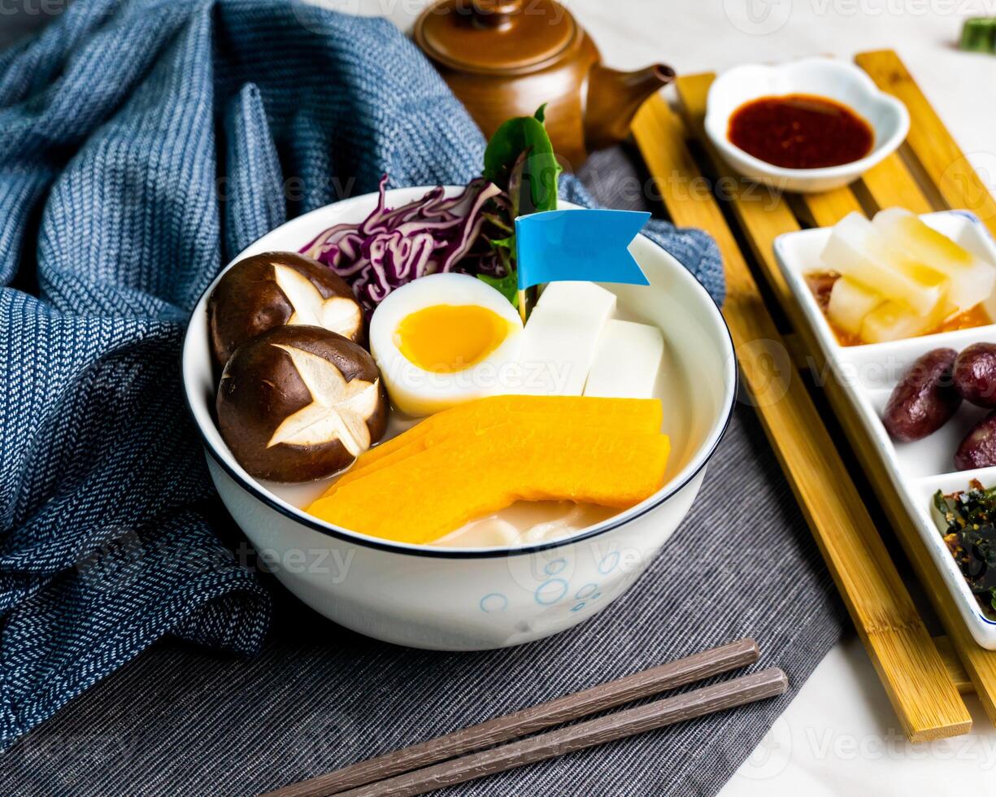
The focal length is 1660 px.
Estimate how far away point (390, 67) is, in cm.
63.3
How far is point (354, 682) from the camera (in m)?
0.531
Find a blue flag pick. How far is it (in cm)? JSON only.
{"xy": [578, 246], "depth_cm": 54.3}
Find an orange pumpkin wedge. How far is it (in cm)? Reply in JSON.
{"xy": [499, 477], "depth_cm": 49.2}
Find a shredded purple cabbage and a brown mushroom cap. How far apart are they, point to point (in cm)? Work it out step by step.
Shredded purple cabbage: at (415, 241), depth: about 56.1 cm
Brown mushroom cap: at (301, 403), depth: about 49.9 cm
Difference across the image: about 6.3 cm
Depth difference = 56.1 - 49.9 = 6.2 cm
Straight-line distance = sqrt(difference across the image^2 + depth difference^2) = sqrt(6.3^2 + 6.2^2) = 8.8 cm
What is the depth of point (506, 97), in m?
0.668
